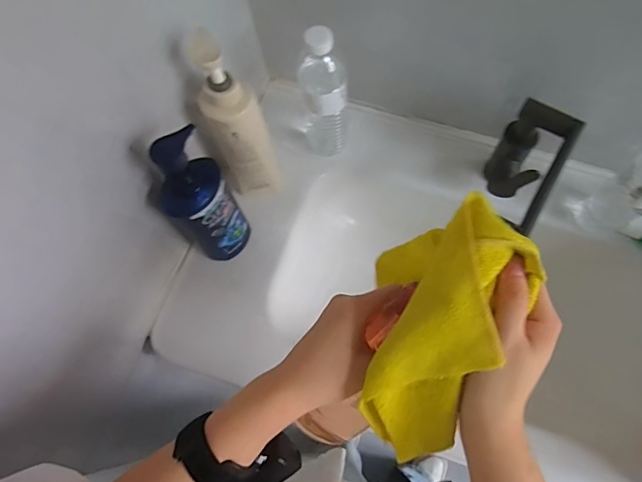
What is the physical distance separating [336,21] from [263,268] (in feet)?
1.205

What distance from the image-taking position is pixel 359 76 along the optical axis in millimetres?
670

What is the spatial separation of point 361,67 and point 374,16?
7.3 centimetres

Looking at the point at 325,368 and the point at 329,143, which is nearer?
the point at 325,368

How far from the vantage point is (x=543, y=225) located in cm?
69.1

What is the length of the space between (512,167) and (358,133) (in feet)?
0.785

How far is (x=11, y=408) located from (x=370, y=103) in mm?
583

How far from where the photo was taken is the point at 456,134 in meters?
0.681

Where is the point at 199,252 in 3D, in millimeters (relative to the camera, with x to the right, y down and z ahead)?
(-175, 17, 654)

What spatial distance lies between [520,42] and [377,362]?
1.720ft

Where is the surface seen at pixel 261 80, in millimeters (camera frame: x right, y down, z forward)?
(-96, -260, 721)

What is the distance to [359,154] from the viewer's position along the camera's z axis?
0.690 metres

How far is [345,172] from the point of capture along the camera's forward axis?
688mm

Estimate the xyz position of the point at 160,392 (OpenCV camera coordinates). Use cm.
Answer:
(-22.2, 21.1, 63.2)

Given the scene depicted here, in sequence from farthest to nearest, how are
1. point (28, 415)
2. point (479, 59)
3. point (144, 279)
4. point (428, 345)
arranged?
1. point (479, 59)
2. point (144, 279)
3. point (28, 415)
4. point (428, 345)

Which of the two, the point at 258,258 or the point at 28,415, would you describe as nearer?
the point at 28,415

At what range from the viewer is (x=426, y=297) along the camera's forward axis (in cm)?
29.0

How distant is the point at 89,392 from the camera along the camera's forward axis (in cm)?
54.2

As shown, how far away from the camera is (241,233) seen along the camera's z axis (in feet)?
2.012

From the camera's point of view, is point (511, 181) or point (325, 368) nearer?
point (325, 368)

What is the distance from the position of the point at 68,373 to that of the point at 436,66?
620 mm

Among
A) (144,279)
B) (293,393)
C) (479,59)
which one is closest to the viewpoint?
(293,393)

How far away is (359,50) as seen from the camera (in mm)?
646
